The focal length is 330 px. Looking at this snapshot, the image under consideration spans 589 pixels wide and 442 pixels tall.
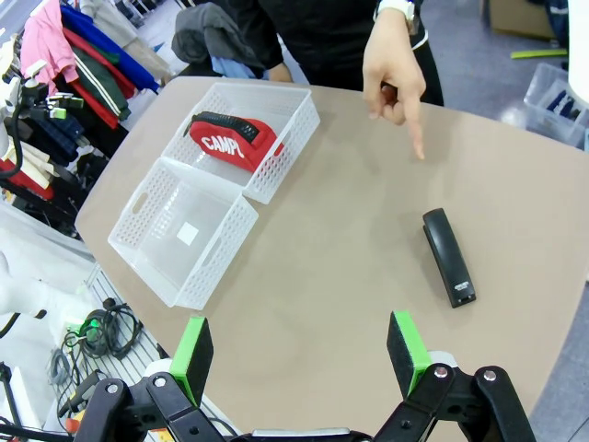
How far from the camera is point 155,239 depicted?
2.220 feet

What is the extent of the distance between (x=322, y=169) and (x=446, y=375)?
0.487 metres

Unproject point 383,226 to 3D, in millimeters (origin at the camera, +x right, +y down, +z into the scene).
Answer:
(125, -3, 463)

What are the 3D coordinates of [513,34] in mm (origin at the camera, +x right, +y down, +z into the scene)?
(1412, -1247, 1558)

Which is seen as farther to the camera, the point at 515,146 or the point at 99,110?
the point at 99,110

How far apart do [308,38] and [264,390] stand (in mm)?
699

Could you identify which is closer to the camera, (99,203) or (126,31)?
(99,203)

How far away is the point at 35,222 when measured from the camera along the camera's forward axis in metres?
1.820

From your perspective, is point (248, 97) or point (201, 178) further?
point (248, 97)

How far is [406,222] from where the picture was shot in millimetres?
449

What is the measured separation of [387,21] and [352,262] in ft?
1.084

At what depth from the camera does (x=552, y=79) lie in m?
1.249

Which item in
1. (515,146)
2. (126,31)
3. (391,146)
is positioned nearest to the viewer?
(515,146)

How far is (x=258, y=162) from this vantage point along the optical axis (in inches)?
22.31

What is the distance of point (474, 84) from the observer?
1.550m

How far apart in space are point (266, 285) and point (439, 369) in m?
0.427

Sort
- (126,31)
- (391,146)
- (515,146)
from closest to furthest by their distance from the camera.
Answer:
(515,146) < (391,146) < (126,31)

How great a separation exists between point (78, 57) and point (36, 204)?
0.999 metres

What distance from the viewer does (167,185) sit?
2.306 feet

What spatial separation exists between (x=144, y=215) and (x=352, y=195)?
17.87 inches

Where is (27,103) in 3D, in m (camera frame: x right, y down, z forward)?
(-0.674, -0.313, 0.603)

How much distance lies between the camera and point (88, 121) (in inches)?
64.50

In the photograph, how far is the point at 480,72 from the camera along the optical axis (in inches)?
61.46
